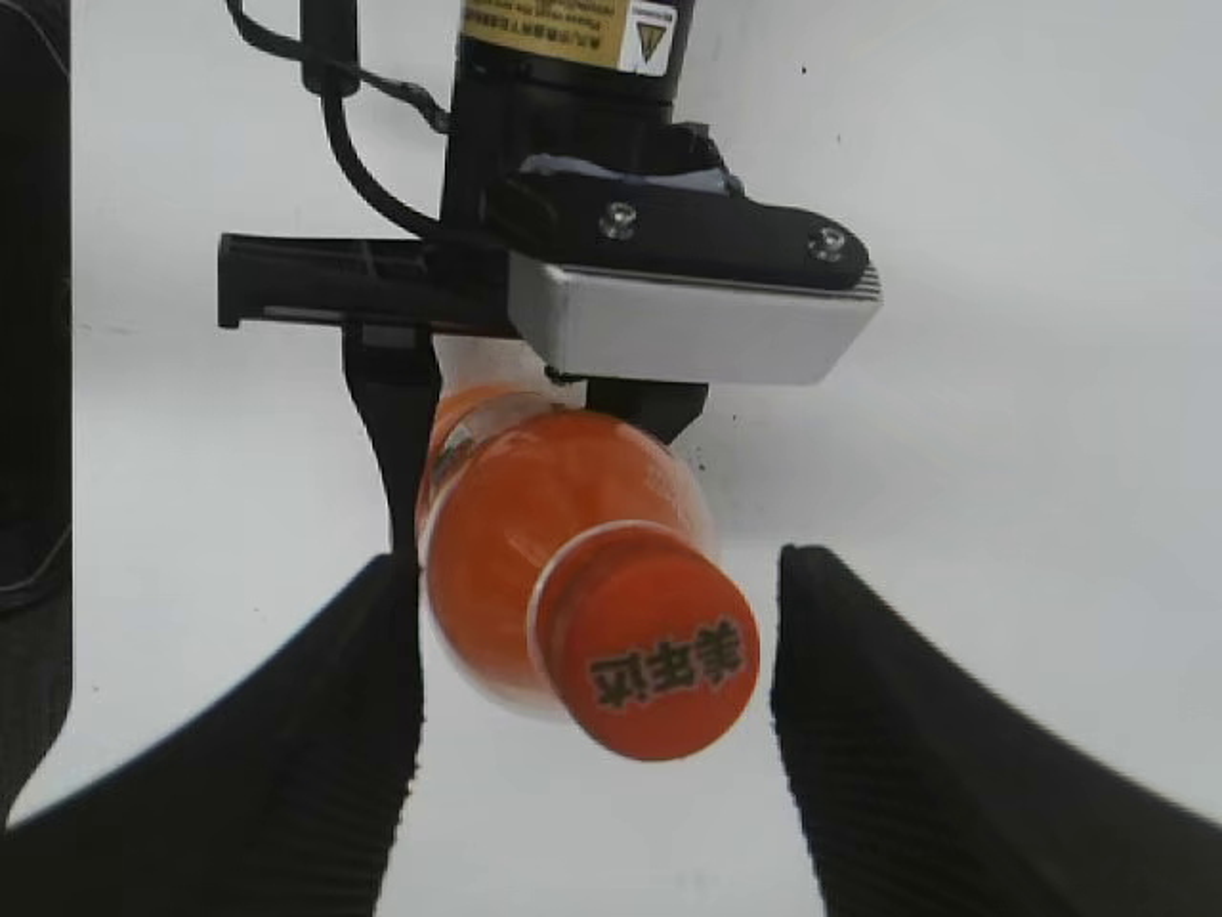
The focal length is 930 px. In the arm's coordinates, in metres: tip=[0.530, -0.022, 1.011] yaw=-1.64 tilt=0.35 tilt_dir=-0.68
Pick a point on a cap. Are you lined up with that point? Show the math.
Cap: pixel (650, 660)
Where the gripper would land: (515, 477)
Error right in the image ≈ 0.014 m
Error up in the image ≈ -0.019 m
Image right, in the arm's axes = (cos(yaw), sin(yaw)) = (cos(-1.64), sin(-1.64)) = (-0.069, -0.998)
Image up, in the arm's axes = (-sin(yaw), cos(yaw)) = (0.998, -0.069)
Move = error right × image right + error up × image up = 0.014 × (-0.069, -0.998) + (-0.019) × (0.998, -0.069) = (-0.020, -0.013) m
New position = tip + move = (0.530, -0.022) + (-0.020, -0.013) = (0.510, -0.035) m
Length of the move = √((-0.020)² + (-0.013)²) = 0.024 m
Lined up (within 0.02 m)? 0.024 ≥ 0.02, so no
